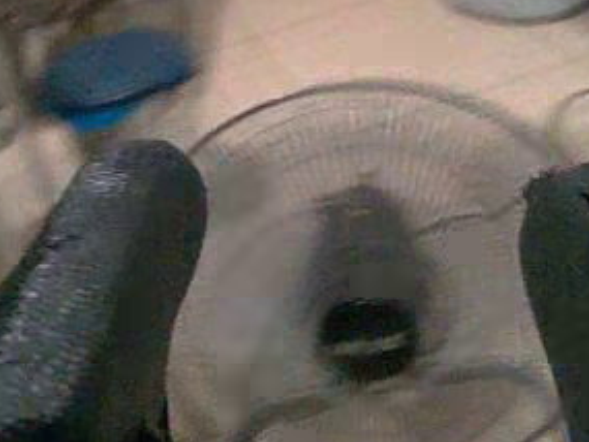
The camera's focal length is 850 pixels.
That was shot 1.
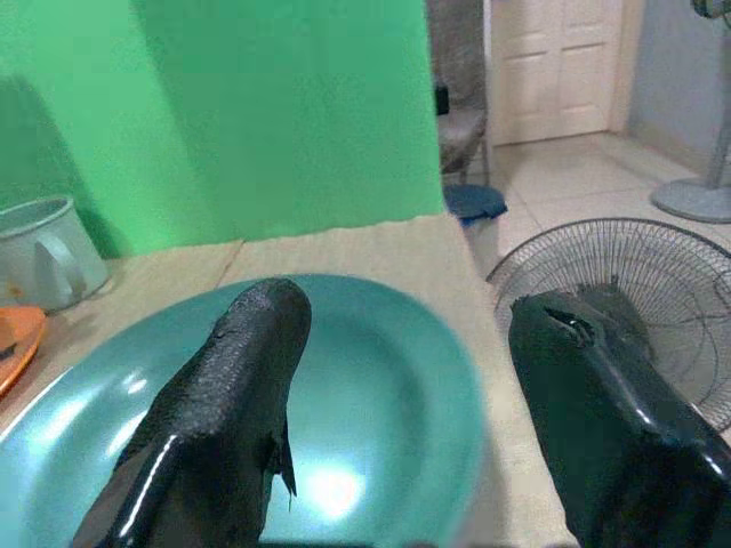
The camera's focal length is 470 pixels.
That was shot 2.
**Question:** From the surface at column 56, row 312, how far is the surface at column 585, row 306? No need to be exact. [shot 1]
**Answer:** I get 5 cm.

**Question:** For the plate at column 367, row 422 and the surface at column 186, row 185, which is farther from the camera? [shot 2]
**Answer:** My answer is the surface at column 186, row 185.

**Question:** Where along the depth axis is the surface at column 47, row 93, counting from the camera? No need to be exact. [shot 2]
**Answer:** Maybe 40 cm.

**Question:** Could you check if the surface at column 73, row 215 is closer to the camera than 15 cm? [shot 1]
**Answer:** yes

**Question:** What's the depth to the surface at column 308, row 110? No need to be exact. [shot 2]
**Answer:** 39 cm, roughly.

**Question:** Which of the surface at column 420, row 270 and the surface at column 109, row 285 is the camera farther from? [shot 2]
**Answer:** The surface at column 109, row 285 is more distant.

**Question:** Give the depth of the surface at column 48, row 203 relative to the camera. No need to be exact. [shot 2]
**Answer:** 42 cm from the camera.

